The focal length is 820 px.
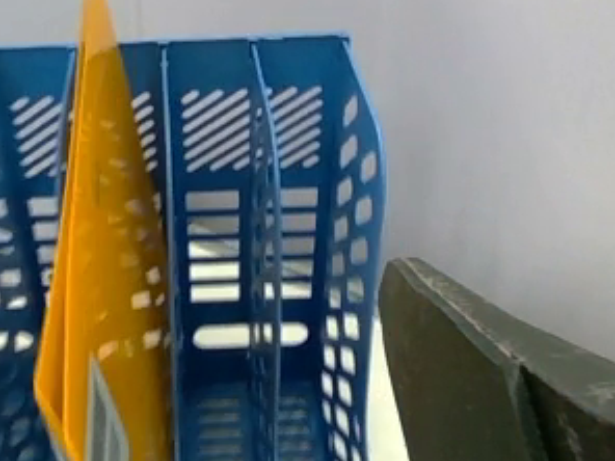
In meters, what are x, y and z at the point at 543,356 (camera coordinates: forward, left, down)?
(0.101, -0.027, 0.014)

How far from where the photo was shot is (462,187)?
2.334 feet

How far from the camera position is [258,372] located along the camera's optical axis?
21.76 inches

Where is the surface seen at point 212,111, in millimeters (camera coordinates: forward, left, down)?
(500, 59, -74)

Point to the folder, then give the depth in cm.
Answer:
(107, 302), 32.5 cm

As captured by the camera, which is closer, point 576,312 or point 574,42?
point 574,42

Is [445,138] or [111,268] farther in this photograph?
[445,138]

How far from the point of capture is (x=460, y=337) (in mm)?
113

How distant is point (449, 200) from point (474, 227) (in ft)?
0.103

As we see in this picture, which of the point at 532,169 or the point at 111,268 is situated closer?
the point at 111,268

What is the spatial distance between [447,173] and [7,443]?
41.3 cm

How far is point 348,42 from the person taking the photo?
46.8 cm

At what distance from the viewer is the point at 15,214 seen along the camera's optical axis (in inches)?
19.94

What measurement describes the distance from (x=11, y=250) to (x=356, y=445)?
246 millimetres

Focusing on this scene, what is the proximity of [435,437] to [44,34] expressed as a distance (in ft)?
2.086

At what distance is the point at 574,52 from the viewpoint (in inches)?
24.01

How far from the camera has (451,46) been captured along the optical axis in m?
0.648

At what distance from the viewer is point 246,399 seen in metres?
0.586
